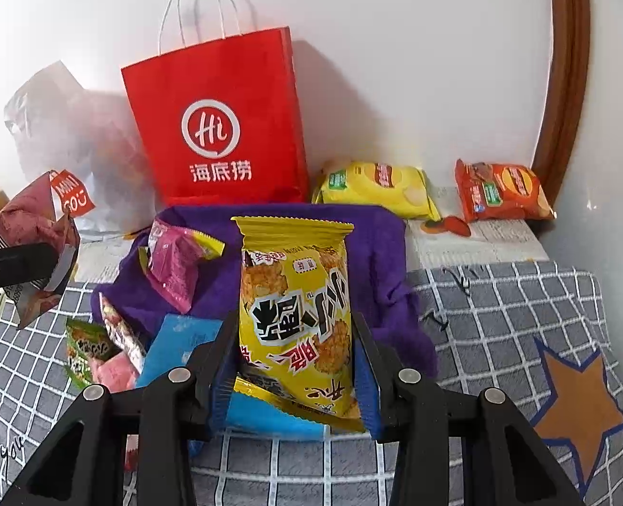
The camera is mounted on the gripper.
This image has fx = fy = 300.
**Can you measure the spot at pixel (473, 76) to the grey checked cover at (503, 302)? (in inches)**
13.7 in

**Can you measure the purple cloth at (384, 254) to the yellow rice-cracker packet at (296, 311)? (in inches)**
10.3 in

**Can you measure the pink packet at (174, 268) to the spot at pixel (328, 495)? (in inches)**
11.0 in

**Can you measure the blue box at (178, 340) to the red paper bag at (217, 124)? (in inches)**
10.5 in

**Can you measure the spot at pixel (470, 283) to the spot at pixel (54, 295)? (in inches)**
15.2 in

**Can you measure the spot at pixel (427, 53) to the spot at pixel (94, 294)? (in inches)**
22.6 in

